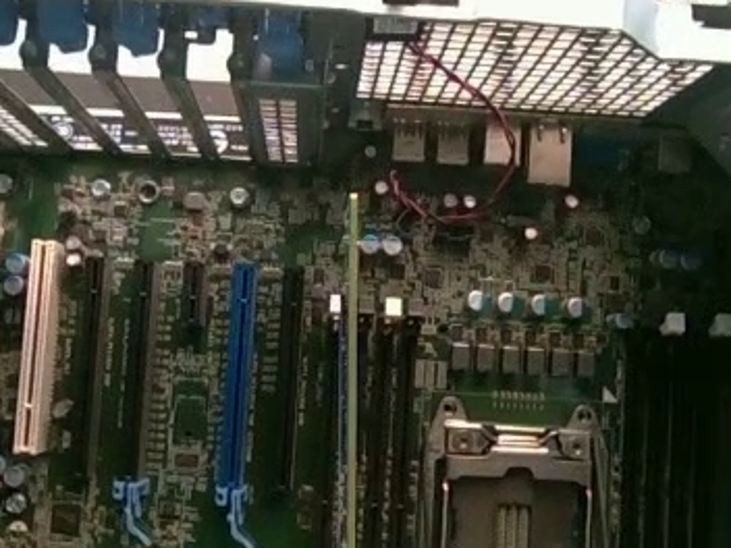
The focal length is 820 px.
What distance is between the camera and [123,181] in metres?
0.34

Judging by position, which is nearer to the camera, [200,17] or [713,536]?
[200,17]

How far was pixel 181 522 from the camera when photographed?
32.7cm

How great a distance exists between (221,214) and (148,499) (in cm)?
12.1

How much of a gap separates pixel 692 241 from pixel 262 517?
0.703ft

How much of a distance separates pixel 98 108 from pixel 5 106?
33 mm

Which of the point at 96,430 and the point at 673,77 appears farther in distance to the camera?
the point at 96,430

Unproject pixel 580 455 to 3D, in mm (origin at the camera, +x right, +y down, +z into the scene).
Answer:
(87, 74, 337)

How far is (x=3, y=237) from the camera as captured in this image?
33.4 centimetres

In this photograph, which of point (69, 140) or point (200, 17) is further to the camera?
point (69, 140)

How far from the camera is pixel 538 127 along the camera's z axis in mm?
323

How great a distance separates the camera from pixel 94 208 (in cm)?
33.8

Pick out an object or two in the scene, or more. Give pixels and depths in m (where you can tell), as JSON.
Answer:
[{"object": "ram", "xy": [352, 387]}, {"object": "empty processor socket", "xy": [513, 524], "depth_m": 0.334}]

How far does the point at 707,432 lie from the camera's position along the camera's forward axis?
0.35 metres

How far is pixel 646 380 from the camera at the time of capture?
0.35m

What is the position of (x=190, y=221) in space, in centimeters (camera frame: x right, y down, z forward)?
(-7.4, -2.2, 34.1)

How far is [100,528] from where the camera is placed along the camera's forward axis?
32.4 cm

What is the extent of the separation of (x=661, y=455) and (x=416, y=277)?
0.410ft
